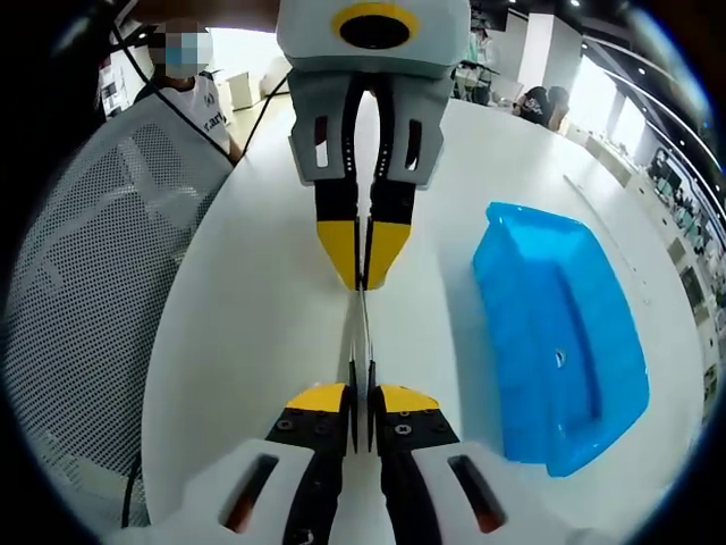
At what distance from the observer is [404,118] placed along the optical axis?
97 mm

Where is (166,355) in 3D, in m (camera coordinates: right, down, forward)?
(-0.142, 0.056, 0.120)

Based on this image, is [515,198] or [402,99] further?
[515,198]

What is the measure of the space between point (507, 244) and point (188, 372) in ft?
0.708

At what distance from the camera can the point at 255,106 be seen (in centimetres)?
299.7

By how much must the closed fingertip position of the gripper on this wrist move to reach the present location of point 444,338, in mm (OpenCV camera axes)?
(45, -23, 16)

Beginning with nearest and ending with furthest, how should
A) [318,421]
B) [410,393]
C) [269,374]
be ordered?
1. [318,421]
2. [410,393]
3. [269,374]

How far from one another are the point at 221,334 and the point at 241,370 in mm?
30

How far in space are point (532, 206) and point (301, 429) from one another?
0.319 meters

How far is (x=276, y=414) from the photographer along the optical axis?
111 mm

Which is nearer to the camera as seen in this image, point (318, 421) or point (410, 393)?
point (318, 421)

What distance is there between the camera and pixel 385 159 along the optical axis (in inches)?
4.28

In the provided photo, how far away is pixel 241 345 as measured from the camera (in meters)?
0.132

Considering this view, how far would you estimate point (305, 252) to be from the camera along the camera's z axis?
0.582 ft

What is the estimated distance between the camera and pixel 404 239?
126 mm

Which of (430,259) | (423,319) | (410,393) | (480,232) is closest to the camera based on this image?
(410,393)

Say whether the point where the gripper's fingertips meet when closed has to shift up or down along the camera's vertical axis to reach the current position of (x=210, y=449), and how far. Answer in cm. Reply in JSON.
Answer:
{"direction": "down", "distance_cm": 3.9}

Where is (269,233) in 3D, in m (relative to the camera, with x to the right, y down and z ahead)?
(-0.081, -0.037, 0.188)

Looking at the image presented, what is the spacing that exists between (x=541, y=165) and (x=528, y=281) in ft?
1.321

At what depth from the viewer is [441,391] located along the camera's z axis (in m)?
0.122

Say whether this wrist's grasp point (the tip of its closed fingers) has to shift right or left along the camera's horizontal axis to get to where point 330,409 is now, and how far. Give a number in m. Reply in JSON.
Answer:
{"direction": "left", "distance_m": 0.017}

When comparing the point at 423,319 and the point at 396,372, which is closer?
the point at 396,372

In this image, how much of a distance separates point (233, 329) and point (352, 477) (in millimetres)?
115

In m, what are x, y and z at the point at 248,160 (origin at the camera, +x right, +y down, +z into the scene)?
(-0.157, -0.158, 0.269)

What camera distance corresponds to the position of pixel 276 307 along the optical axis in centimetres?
15.0

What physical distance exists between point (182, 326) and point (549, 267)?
0.310 m

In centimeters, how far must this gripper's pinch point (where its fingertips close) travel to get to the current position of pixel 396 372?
1.6
